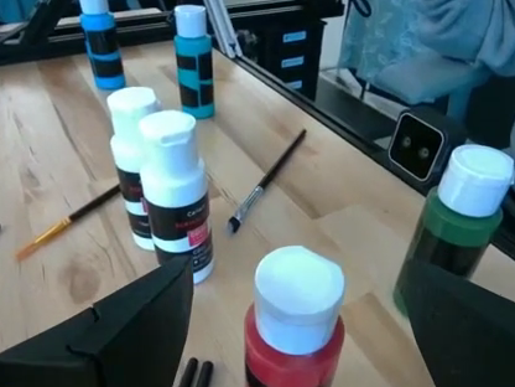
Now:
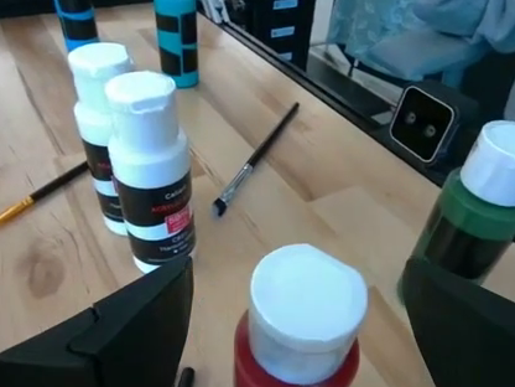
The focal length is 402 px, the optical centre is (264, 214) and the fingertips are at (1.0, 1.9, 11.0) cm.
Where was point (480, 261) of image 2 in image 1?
[461, 264]
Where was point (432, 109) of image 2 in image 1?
[425, 134]
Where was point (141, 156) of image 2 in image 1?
[167, 181]
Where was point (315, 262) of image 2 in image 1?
[304, 258]
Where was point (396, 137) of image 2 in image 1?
[395, 158]
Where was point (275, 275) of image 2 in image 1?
[273, 268]
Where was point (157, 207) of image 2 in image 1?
[180, 223]
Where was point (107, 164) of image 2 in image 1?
[138, 188]
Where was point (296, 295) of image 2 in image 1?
[290, 284]
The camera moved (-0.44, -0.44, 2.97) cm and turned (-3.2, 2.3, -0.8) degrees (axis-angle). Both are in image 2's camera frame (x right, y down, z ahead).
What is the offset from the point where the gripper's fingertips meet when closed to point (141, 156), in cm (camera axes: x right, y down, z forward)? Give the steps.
Match in image 1: (167, 181)
Lens distortion: small
With the camera's turn undone = (167, 181) rotated by (3.2, -2.3, 0.8) degrees = (150, 156)
Disparity in x = 150 - 141 = 9 px, too small to triangulate
Depth ≈ 16.0 cm
Right of the camera = (x - centre x) × depth / focal length = (141 - 264) × 16.0 / 402 = -4.9 cm
Down from the camera = (y - centre y) × depth / focal length = (156 - 214) × 16.0 / 402 = -2.3 cm
From the fingertips = (right, down, depth) - fingertips = (-4.9, -2.3, 16.0) - (1.0, 1.9, 11.0) = (-5.9, -4.2, 5.0) cm
Between the fingers? no
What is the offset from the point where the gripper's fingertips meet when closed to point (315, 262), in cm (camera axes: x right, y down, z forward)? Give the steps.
Match in image 1: (304, 258)
Lens distortion: small
With the camera's turn undone = (304, 258) rotated by (3.2, -2.3, 0.8) degrees = (287, 236)
Disparity in x = 287 - 315 = -28 px
Pixels from centre = 287 - 264 = 23 px
Depth = (focal length × move right - pixels from centre × move ahead) / disparity = (402 × (-0.44) - 23 × 2.97) / (-28) = (-176.88 - 68.31) / (-28) = -245.19 / (-28) = 8.8 cm
Right of the camera = (x - centre x) × depth / focal length = (315 - 264) × 8.8 / 402 = 1.1 cm
Down from the camera = (y - centre y) × depth / focal length = (262 - 214) × 8.8 / 402 = 1.1 cm
From the fingertips = (right, down, depth) - fingertips = (1.1, 1.1, 8.8) - (1.0, 1.9, 11.0) = (0.1, -0.8, -2.2) cm
Between the fingers? maybe
